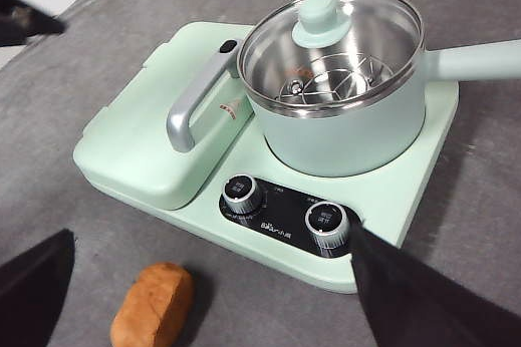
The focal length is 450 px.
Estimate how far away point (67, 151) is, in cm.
65.4
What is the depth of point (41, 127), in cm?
72.1
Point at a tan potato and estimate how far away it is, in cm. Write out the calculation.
Pixel: (149, 321)
Edges: (124, 299), (181, 328)
Apparent size = sqrt((181 - 124)^2 + (328 - 299)^2) = 64 px
True size ≈ 5.8 cm
Depth = focal length * true size / apparent size = 450 * 5.8 / 64 = 40.8 cm
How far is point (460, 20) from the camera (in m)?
0.56
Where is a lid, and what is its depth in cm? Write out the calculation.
Pixel: (331, 52)
Edges: (243, 80), (422, 23)
Apparent size = sqrt((422 - 243)^2 + (80 - 23)^2) = 188 px
True size ≈ 15.2 cm
Depth = focal length * true size / apparent size = 450 * 15.2 / 188 = 36.4 cm
